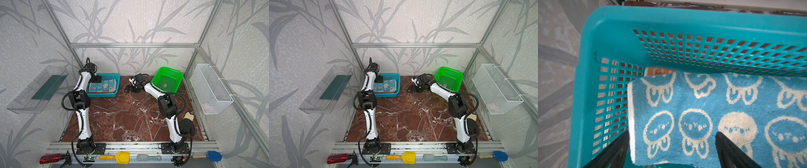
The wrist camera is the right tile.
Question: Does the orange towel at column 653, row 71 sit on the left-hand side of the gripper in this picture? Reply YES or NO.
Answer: YES

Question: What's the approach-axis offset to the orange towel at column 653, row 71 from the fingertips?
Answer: roughly 10.6 centimeters

